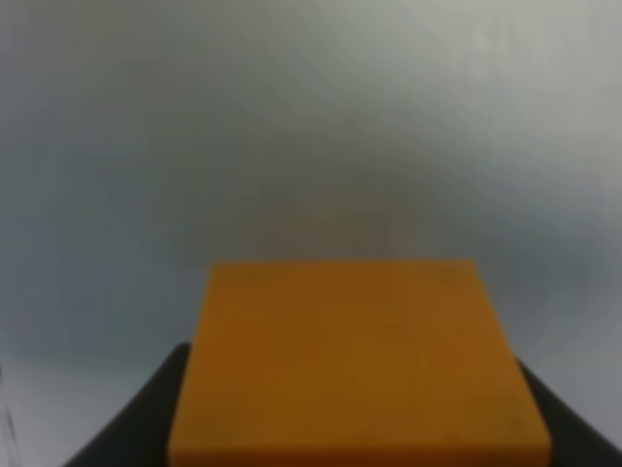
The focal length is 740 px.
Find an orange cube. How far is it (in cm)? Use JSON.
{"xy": [365, 370], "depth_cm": 9.2}
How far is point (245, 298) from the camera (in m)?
0.106
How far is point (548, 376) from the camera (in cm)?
15.4
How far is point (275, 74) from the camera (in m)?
0.126
